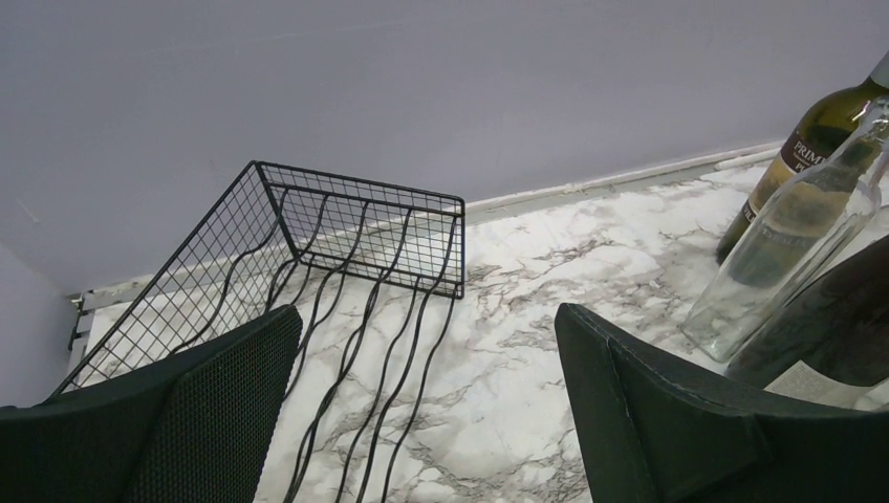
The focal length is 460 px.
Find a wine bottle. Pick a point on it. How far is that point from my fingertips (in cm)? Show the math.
Where the fingertips would meet: pixel (426, 314), depth ≈ 14.9 cm
Wine bottle: pixel (822, 206), depth ≈ 30.9 cm
Ahead = object depth - fingertip depth = 30.9 - 14.9 = 16.0 cm
Right of the fingertips ≈ 26.5 cm
Down from the fingertips ≈ -5.3 cm
Total distance = √(ahead² + right² + down²) = √(16.0² + 26.5² + (-5.3)²) = 31.4 cm
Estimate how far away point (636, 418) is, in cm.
9.2
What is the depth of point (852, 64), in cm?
60.0
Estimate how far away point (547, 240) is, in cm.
54.6
